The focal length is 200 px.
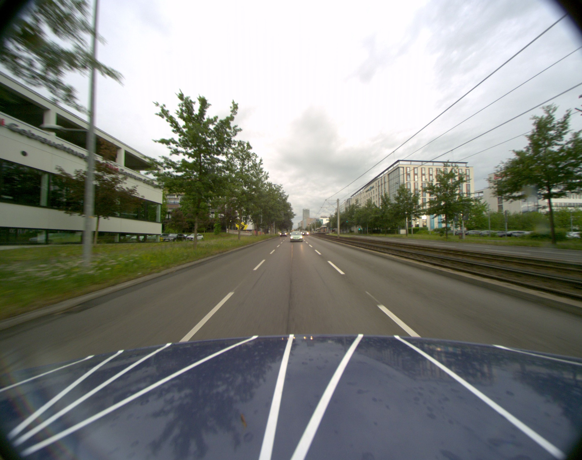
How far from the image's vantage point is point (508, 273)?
687cm

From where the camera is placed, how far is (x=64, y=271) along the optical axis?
5931 millimetres

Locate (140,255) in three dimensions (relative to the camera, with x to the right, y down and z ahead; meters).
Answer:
(-6.71, 1.02, 9.03)

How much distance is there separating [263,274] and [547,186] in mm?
27126

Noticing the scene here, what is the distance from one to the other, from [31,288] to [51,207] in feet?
49.8

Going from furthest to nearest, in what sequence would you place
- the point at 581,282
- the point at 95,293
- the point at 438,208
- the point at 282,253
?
the point at 438,208, the point at 282,253, the point at 581,282, the point at 95,293

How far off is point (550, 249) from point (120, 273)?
2954cm

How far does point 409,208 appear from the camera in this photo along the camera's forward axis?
136 feet

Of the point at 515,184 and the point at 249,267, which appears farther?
the point at 515,184

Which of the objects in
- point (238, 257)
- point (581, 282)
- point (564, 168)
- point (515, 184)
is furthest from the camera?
point (515, 184)

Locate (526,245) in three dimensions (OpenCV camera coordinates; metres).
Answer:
(22.50, 1.25, 19.65)

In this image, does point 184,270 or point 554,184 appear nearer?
point 184,270

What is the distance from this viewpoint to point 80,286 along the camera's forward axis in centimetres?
526

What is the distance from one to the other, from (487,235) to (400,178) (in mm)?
39431

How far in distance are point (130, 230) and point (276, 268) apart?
20657mm

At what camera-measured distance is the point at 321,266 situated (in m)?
9.26

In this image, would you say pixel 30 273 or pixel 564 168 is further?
pixel 564 168

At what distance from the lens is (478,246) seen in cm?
2125

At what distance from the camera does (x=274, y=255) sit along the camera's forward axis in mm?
14098

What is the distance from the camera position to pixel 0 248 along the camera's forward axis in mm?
11992

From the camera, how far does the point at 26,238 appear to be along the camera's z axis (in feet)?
86.9

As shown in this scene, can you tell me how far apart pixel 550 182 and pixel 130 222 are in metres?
41.4

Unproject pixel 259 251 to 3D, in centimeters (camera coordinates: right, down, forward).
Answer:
(-270, 159, 1683)
